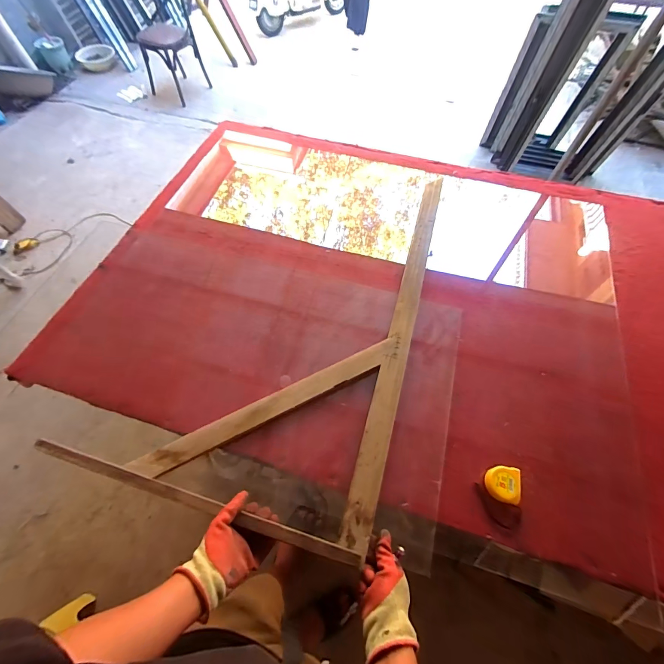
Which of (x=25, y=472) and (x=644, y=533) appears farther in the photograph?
(x=25, y=472)

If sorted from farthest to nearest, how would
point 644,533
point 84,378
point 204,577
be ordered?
point 84,378
point 644,533
point 204,577

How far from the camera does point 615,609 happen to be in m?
1.124

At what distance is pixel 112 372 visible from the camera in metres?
0.861

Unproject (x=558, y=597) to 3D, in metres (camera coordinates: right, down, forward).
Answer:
(0.879, 1.029, 1.265)

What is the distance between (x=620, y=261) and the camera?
41.84 inches

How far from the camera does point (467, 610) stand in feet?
4.399

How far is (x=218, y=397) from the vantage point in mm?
823

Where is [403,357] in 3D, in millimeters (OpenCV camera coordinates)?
(182, 64, 827)

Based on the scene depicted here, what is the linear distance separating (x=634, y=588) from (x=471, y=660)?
3.438ft

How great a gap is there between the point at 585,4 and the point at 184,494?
297.5 centimetres

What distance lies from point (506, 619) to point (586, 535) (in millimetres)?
974

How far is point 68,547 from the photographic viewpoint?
1.432m

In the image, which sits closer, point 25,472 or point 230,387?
point 230,387

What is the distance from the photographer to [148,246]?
1.031 m

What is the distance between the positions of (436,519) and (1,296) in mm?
2515

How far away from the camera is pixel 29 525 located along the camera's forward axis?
1436 millimetres

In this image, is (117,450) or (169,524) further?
(117,450)

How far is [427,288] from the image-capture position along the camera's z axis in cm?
101.4

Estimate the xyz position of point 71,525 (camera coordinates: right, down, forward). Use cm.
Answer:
(-117.0, 86.7, 146.4)

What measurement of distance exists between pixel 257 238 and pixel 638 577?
125.0 cm

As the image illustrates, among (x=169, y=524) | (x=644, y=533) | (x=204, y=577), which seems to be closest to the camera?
(x=204, y=577)

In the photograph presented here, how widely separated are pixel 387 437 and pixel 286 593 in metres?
0.995
